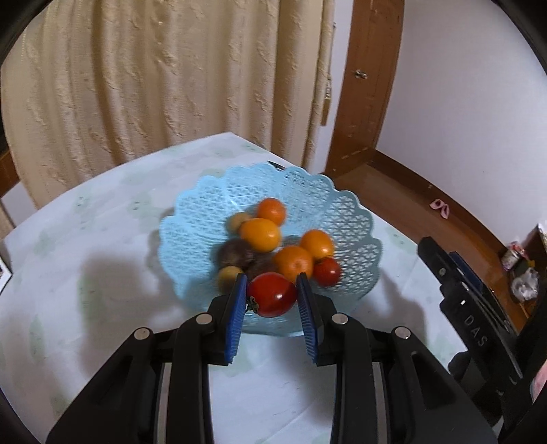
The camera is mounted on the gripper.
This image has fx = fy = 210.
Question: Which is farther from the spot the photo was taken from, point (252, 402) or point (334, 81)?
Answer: I think point (334, 81).

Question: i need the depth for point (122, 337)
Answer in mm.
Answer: It's about 148 mm away.

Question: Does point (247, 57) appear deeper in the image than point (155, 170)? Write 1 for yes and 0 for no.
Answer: 1

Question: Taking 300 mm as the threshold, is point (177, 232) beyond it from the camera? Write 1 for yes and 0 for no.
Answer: 0

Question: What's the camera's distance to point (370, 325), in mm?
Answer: It's roughly 179 mm from the lens.

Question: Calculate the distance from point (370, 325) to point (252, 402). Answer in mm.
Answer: It's about 135 mm.

